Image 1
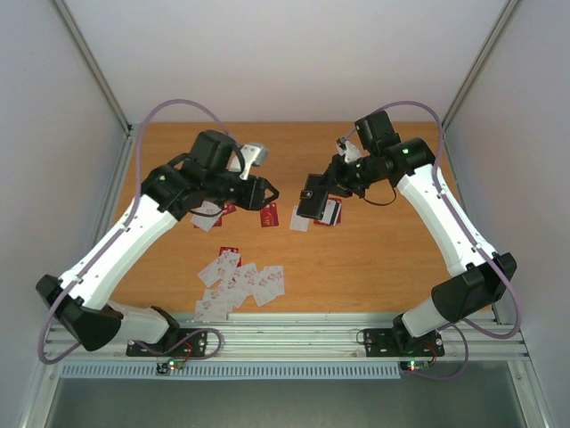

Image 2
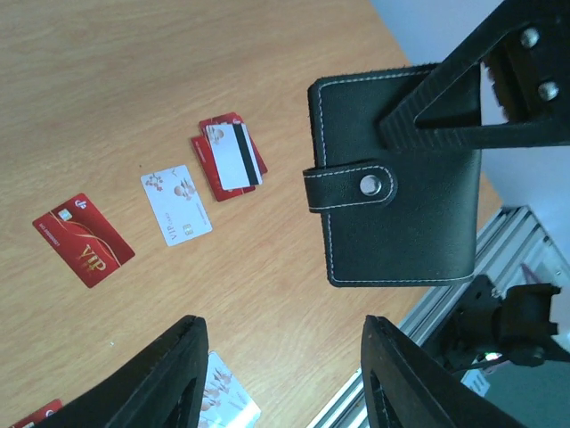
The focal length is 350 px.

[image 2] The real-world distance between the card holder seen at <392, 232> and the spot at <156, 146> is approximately 32.0 centimetres.
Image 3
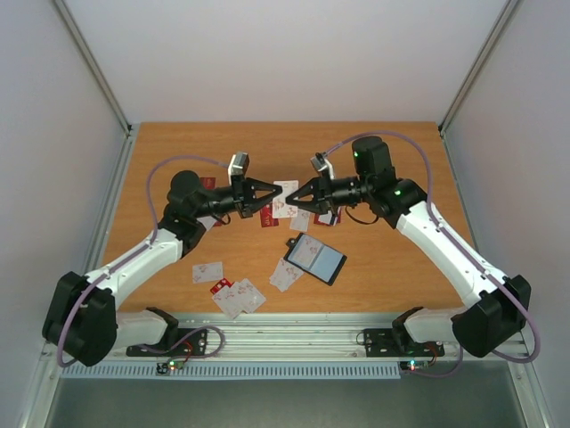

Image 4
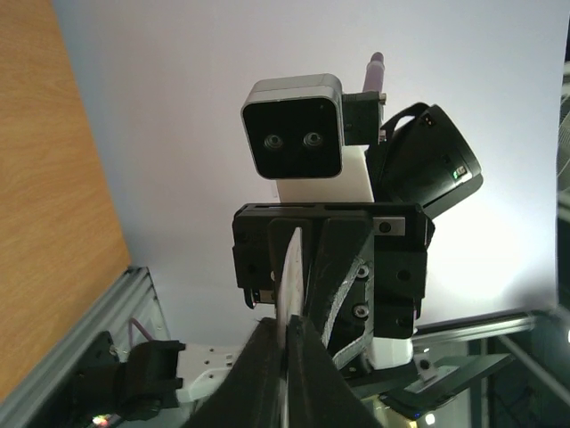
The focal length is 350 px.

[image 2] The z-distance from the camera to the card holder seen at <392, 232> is 16.7 centimetres.
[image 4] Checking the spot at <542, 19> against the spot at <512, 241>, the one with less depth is the spot at <542, 19>.
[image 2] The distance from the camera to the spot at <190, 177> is 41.0 centimetres.
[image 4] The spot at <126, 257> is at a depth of 68.7 centimetres.
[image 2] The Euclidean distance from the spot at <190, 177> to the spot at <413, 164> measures 30.3 centimetres.
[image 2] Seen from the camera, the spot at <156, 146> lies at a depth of 40.4 centimetres.
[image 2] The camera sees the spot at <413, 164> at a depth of 15.9 centimetres.
